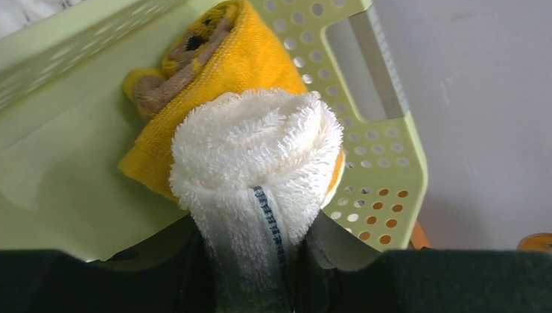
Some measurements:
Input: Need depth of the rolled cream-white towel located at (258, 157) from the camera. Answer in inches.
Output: 3.6 in
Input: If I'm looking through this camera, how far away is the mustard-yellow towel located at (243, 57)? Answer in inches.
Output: 5.6 in
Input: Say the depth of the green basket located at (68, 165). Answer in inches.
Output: 5.7 in
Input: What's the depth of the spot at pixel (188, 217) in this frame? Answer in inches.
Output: 4.0 in
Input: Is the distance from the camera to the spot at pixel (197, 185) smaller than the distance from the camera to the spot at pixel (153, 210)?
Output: Yes
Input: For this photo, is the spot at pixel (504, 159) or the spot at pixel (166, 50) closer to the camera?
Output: The spot at pixel (166, 50)
